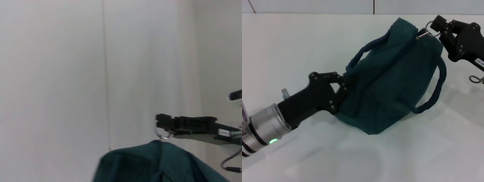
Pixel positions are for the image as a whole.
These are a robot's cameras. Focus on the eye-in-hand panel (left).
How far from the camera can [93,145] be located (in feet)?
2.08

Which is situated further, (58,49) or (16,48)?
(58,49)

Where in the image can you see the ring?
(163, 133)

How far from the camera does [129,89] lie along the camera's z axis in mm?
822

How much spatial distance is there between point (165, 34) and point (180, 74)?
0.25 meters

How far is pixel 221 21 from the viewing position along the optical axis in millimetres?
1655

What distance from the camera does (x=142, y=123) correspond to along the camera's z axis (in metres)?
0.87

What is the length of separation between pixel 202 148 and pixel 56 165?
46.98 inches

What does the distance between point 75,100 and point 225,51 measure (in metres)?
1.37

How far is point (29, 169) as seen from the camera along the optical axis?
0.47 meters

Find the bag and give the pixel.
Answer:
(151, 162)

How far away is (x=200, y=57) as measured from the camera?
1.70m

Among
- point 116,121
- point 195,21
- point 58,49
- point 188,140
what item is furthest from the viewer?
point 195,21

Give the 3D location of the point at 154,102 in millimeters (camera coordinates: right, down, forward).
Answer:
(155, 46, 978)

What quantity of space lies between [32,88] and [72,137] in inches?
6.20

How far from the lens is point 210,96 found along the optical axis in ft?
5.38

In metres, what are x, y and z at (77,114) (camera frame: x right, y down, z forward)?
(-0.105, 0.057, 0.596)

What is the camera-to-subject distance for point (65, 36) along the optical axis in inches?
23.30

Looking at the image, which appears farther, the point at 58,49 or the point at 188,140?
the point at 188,140
